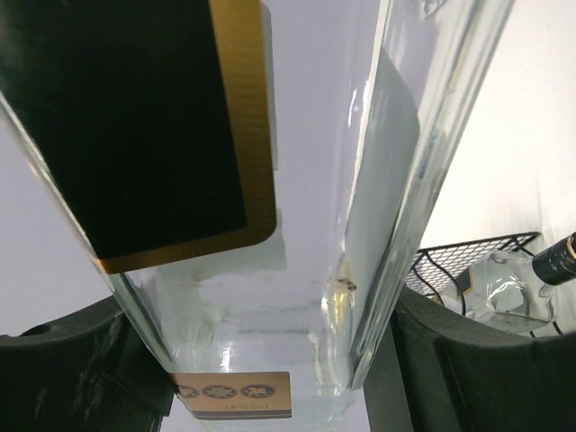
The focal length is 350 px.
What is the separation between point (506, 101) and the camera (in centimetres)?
39.7

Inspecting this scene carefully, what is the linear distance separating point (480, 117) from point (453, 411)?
1.543 feet

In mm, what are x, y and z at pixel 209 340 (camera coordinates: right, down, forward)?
(-19, 28, 83)

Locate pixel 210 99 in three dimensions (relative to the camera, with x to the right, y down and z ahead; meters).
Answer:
(-0.010, -0.015, 0.043)

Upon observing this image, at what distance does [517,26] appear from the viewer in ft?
1.219

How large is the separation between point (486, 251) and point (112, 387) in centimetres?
39.2

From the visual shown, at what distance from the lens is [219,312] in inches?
3.00

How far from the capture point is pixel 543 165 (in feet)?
1.167

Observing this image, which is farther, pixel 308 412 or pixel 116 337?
pixel 308 412

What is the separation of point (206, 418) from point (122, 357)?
4.1 centimetres

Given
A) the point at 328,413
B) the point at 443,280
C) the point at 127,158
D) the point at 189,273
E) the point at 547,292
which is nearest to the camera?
the point at 127,158

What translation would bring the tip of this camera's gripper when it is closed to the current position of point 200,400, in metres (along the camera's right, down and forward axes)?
(-0.019, 0.032, -0.051)

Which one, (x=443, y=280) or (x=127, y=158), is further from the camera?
(x=443, y=280)

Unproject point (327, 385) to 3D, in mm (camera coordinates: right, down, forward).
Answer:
(10, 46, 98)

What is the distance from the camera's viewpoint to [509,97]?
392 millimetres

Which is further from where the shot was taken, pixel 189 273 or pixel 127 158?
pixel 189 273

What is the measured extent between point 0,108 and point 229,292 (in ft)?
0.154

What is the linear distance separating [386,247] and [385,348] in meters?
0.040

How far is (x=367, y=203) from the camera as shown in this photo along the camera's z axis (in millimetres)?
60

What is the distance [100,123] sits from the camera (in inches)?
1.72

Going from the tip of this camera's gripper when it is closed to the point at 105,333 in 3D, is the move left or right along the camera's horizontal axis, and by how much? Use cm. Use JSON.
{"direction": "left", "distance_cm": 3.3}

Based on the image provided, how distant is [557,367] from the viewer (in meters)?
0.039

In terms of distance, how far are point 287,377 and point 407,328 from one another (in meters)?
0.035

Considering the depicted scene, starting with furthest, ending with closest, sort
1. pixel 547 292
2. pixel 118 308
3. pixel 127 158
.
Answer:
pixel 547 292
pixel 118 308
pixel 127 158

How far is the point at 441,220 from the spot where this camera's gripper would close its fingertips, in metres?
0.488

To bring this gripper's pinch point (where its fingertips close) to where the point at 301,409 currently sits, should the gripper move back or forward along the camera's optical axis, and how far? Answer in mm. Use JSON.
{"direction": "back", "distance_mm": 42}

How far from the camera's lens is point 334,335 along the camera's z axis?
3.26 inches
